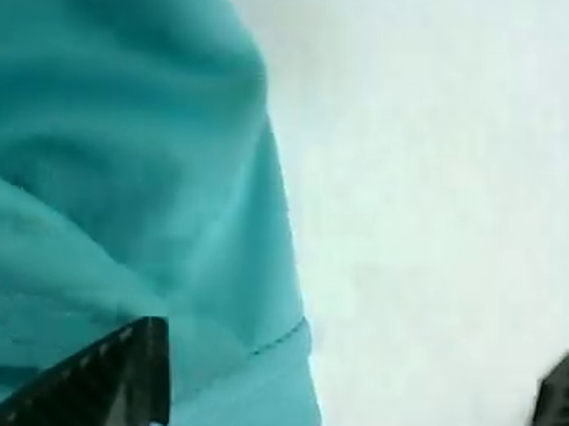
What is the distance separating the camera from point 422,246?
0.632 ft

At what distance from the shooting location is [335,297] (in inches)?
7.42

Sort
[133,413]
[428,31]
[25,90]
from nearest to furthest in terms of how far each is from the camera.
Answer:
[133,413], [25,90], [428,31]

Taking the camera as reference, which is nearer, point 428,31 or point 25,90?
point 25,90

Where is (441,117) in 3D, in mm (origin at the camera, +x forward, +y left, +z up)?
(190, -39, 24)

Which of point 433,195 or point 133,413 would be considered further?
point 433,195

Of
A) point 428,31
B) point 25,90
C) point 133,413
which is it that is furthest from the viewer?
point 428,31

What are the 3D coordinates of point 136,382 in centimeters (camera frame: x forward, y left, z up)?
(11.8, 2.4, -2.8)

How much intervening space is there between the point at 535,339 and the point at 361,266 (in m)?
0.05

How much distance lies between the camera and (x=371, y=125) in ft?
0.61

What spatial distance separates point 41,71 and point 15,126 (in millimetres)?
13

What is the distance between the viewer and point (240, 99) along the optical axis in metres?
0.15

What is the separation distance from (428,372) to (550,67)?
83 millimetres

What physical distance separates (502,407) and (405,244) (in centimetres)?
5.3

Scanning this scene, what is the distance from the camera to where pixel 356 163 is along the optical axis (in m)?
0.19

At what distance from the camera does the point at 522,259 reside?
200mm

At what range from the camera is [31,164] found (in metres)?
0.15

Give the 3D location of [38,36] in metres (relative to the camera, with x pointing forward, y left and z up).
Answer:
(0.149, 0.050, 0.036)

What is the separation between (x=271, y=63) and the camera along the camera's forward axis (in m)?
0.18

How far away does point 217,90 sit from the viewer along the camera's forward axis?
6.02 inches
